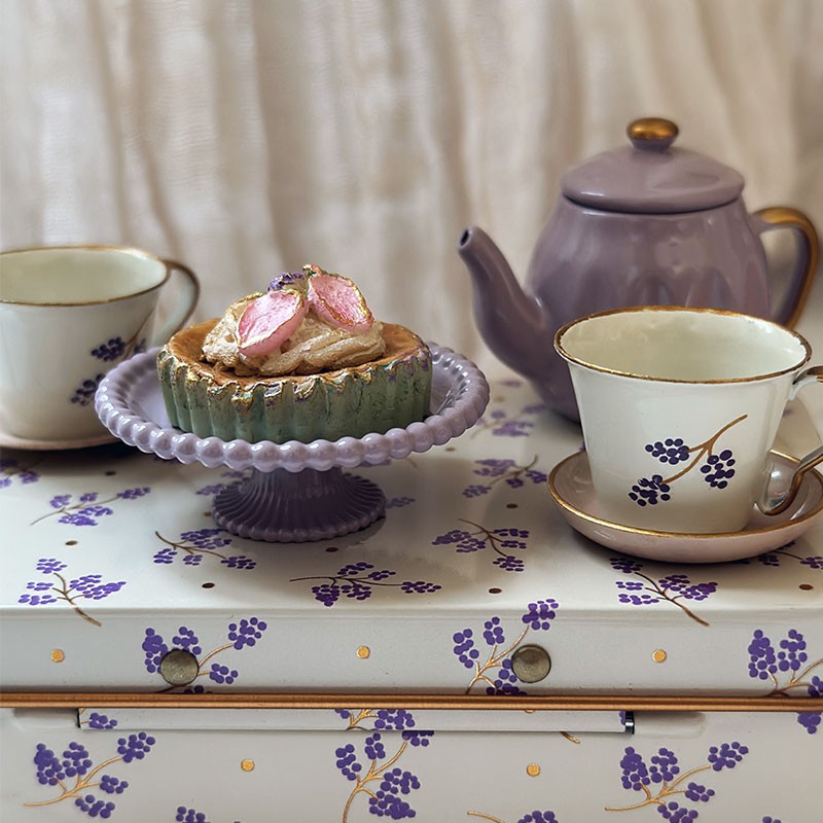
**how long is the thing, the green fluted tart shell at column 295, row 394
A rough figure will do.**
about 7 centimeters

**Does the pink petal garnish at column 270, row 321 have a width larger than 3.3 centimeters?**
nope

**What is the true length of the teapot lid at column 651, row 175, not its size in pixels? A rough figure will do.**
about 5 centimeters

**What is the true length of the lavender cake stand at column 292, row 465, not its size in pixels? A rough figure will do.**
about 10 centimeters

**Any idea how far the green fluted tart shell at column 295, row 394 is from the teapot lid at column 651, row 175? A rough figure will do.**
about 14 centimeters

